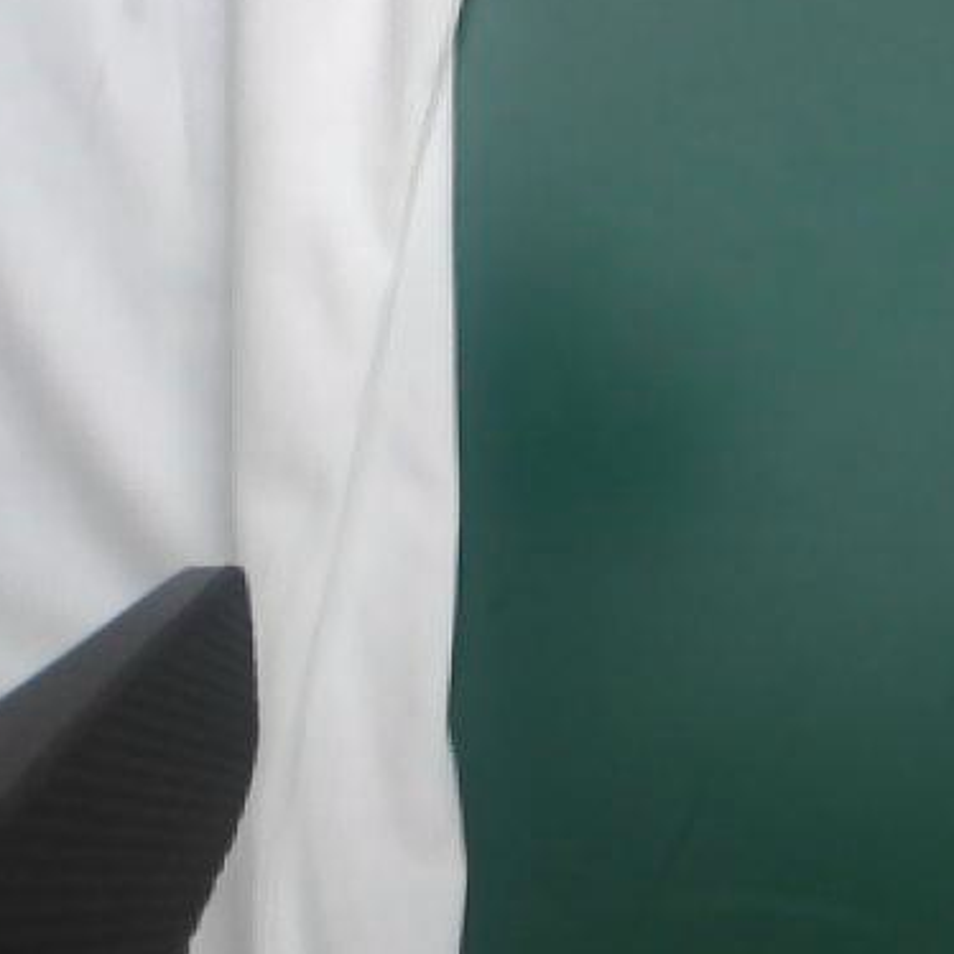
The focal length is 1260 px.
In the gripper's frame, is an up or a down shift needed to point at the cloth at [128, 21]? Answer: up
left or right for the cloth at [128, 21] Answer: left
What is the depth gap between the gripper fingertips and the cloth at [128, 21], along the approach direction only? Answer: 148 millimetres
